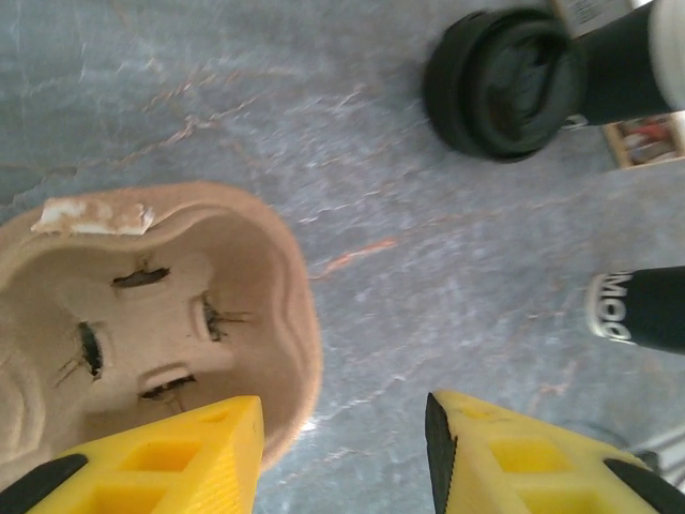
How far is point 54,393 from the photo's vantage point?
0.412 feet

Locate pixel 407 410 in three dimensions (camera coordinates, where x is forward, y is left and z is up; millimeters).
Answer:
(268, -45, -97)

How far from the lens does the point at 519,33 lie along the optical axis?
0.227 m

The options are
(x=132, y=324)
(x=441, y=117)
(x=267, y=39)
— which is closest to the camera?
(x=132, y=324)

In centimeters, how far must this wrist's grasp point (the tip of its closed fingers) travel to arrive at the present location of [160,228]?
7.8

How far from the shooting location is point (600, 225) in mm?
414

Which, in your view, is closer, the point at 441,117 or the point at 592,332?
the point at 441,117

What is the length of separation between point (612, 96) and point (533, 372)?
0.219 m

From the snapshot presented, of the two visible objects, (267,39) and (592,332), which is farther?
(592,332)

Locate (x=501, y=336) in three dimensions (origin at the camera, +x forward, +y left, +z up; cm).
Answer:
(32.3, -12.6, -6.1)

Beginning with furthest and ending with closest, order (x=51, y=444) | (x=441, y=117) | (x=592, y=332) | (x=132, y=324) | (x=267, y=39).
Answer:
(x=592, y=332) → (x=441, y=117) → (x=267, y=39) → (x=132, y=324) → (x=51, y=444)

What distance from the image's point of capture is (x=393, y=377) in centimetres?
26.3

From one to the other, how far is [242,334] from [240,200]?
0.060m

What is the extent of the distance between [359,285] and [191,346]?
0.110 meters

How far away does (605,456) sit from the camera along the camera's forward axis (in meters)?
0.062

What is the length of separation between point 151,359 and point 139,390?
12 mm

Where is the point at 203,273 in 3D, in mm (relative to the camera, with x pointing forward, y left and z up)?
(172, 55, -6)

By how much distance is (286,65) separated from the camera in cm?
22.9

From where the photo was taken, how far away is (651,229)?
478 millimetres

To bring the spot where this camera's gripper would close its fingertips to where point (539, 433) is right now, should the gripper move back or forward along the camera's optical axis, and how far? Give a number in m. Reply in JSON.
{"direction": "back", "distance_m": 0.023}

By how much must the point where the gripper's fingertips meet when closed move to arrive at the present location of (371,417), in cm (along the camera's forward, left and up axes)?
(15.9, -2.0, -6.1)

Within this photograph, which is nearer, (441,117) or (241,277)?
(241,277)

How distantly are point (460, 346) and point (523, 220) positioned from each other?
0.403 feet

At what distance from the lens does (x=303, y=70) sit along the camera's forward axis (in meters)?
0.234

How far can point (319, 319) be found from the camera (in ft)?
0.771

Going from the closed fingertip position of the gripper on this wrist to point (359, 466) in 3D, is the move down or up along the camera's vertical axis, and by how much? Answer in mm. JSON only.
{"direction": "down", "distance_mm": 88}

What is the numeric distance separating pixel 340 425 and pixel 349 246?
103 millimetres
